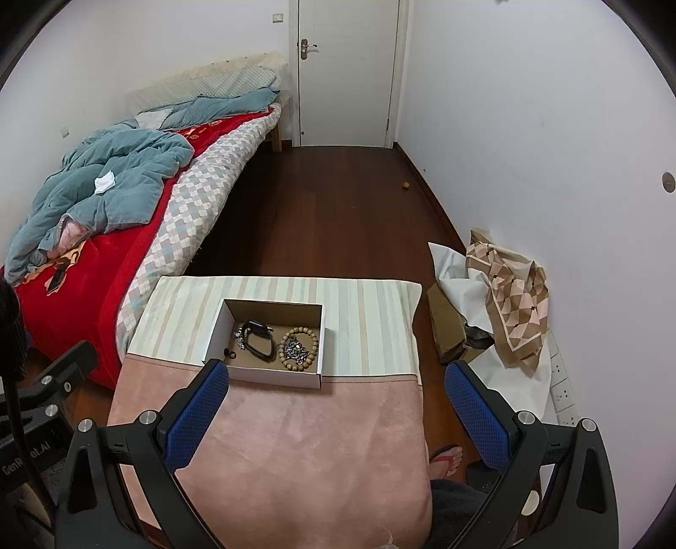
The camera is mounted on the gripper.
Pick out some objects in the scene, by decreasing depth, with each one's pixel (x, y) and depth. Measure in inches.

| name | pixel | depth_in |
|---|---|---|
| brown cardboard box | [448, 333] | 31.9 |
| brown patterned paper bag | [517, 299] | 26.4 |
| silver chain | [292, 349] | 17.3 |
| wooden bead bracelet | [293, 356] | 17.0 |
| white cardboard box | [243, 365] | 16.5 |

